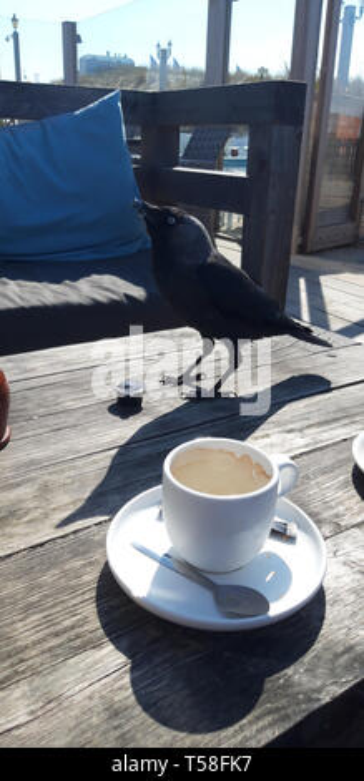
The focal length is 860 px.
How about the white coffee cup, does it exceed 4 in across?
No.
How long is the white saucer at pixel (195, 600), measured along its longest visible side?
Looks like 5.8 in.
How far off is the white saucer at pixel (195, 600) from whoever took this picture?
Somewhere near 22.2 in.
